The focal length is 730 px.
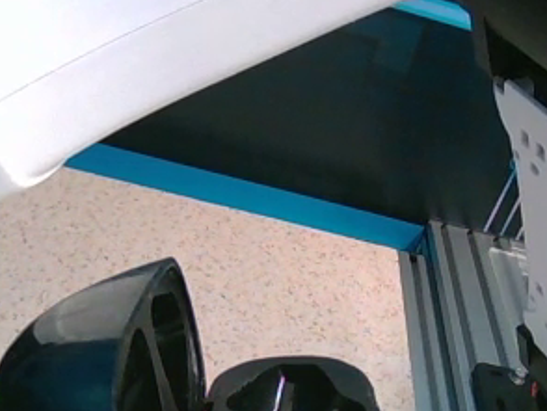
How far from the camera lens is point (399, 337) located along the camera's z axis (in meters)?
0.59

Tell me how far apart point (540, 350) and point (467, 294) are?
25.2cm

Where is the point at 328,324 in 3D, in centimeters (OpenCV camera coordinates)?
(4.4, 9.7, 58.0)

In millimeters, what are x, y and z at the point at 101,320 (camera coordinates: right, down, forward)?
(-17, 11, 71)

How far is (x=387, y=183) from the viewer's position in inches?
29.07

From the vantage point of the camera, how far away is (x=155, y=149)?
74.2cm

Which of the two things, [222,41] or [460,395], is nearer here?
[222,41]

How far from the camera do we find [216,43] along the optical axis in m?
0.19

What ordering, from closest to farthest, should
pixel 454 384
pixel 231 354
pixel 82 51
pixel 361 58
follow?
pixel 82 51, pixel 231 354, pixel 454 384, pixel 361 58

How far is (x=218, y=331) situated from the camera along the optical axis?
1.783 feet

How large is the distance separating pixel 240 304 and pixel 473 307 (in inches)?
8.63

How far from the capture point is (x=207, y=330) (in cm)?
54.0

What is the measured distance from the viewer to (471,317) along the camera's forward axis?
2.084 ft

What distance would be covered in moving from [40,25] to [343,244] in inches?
20.81

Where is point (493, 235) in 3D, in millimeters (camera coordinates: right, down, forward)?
(233, 32, 759)

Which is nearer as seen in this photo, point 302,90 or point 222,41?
point 222,41

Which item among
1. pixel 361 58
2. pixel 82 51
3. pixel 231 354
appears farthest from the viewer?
pixel 361 58

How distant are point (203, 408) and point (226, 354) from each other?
1.483 feet

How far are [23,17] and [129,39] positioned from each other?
0.03 metres

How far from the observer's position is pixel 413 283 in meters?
0.69

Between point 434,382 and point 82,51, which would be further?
point 434,382

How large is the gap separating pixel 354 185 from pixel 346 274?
0.429ft

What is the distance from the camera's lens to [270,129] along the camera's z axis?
28.29 inches
